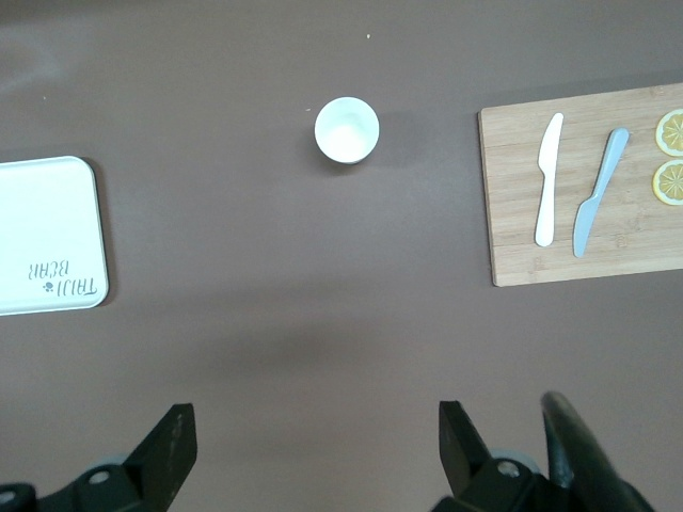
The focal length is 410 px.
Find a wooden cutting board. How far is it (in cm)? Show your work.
Pixel: (576, 204)
Edges: (578, 96), (597, 277)
Size in the image = √((597 - 578)² + (277 - 96)²) = 182 px
Actual size ≈ 23.9 cm
Distance = focal length · actual size / size in the image = 410 · 23.9 / 182 = 53.8 cm
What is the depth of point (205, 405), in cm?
60.4
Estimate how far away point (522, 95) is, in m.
0.55
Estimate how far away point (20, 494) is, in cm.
9.6
